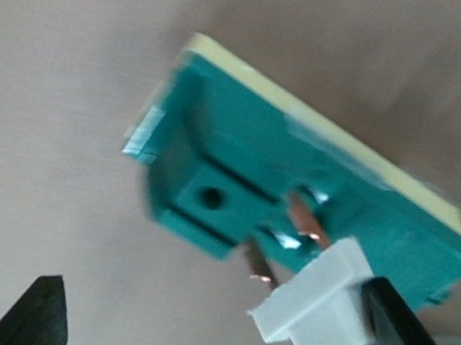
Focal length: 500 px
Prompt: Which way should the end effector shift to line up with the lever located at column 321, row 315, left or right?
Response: Right.

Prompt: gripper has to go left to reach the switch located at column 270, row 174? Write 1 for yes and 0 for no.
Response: 0

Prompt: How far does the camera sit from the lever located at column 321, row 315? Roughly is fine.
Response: 6 inches.

